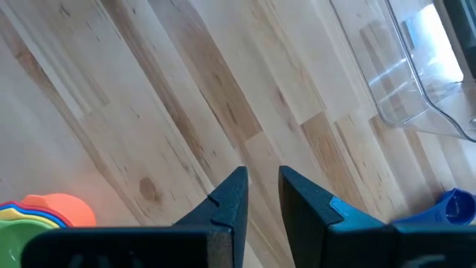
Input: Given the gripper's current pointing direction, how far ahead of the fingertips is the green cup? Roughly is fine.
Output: 62 mm
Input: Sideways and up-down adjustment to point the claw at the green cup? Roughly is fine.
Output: 197 mm left and 89 mm down
